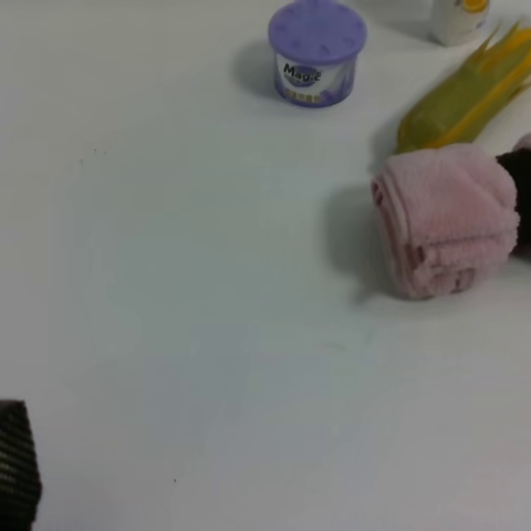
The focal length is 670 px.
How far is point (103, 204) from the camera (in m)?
0.49
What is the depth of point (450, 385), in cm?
41.1
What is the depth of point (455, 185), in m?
0.40
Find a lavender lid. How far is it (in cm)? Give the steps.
Pixel: (312, 32)
Edges: (269, 32), (366, 32)
Size in the image = 366 - 269 = 97 px
Physical size ≈ 7.3 cm
Distance = focal length · physical size / size in the image = 670 · 7.3 / 97 = 50.4 cm
